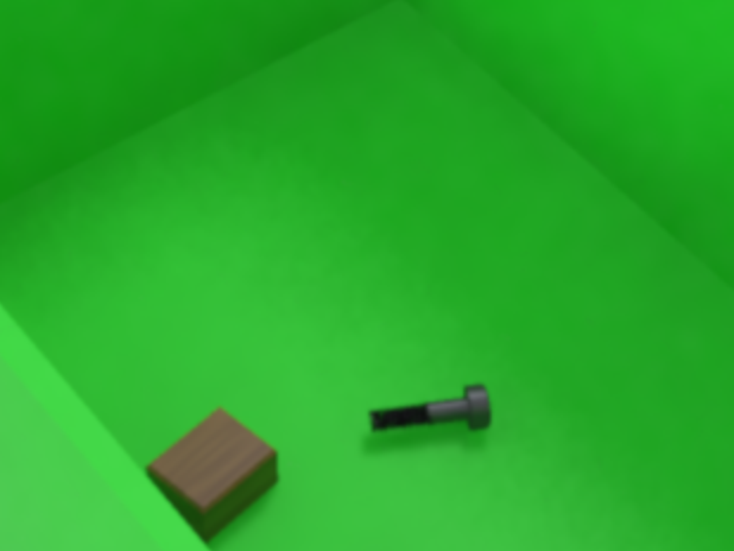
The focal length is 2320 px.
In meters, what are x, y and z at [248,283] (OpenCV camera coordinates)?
(-0.041, 0.003, 0.811)

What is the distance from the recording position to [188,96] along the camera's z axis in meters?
0.863

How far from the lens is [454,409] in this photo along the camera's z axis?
2.501 feet

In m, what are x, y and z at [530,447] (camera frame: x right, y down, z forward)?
(0.054, 0.056, 0.766)

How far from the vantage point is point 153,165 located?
847mm

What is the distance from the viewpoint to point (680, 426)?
0.773m

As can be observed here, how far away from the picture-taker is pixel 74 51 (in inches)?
31.77

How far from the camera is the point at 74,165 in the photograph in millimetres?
846

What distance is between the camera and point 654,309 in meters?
0.805

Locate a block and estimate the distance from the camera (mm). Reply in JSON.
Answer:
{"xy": [214, 473], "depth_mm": 734}

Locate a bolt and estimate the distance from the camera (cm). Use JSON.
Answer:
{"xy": [438, 412], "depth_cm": 76.2}

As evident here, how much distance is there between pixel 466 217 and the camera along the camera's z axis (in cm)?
83.2
